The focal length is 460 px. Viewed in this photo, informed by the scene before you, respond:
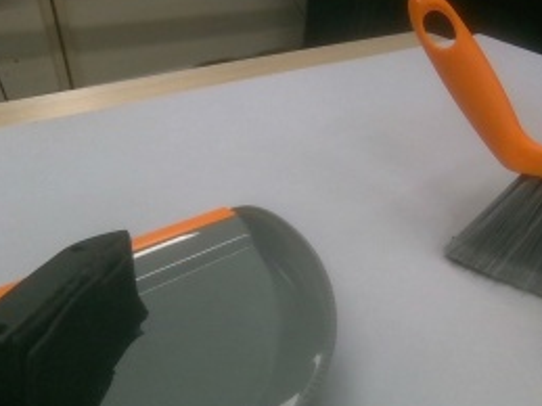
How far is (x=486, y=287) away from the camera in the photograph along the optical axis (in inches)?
9.47

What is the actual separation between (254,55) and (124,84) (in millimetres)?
1277

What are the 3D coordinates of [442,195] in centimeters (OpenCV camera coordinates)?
(12.0, -0.5, 31.2)

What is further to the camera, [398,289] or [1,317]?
[398,289]

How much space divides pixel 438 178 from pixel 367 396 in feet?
0.63

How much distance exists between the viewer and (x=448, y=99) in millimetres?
454

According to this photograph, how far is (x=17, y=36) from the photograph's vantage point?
126.5cm

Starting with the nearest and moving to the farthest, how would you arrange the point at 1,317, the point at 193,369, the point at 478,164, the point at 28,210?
the point at 1,317 → the point at 193,369 → the point at 28,210 → the point at 478,164

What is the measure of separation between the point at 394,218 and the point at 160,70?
141.3 cm

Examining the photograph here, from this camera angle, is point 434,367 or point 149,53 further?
point 149,53

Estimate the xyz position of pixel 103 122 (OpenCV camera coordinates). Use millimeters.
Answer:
(-133, -64, 373)

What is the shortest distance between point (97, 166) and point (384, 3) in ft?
4.15

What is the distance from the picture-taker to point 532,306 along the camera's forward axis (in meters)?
0.23

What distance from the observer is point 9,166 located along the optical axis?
1.043 feet

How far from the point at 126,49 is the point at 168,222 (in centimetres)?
134.6

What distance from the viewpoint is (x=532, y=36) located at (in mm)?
891

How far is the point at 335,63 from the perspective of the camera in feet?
1.69

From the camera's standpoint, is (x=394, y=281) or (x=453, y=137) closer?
(x=394, y=281)

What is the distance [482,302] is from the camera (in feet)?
0.76

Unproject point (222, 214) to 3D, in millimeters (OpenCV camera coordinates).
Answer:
(-28, 7, 272)

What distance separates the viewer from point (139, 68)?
4.974ft

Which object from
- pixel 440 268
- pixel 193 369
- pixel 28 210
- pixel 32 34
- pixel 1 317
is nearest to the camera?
pixel 1 317

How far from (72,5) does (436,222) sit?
1361mm
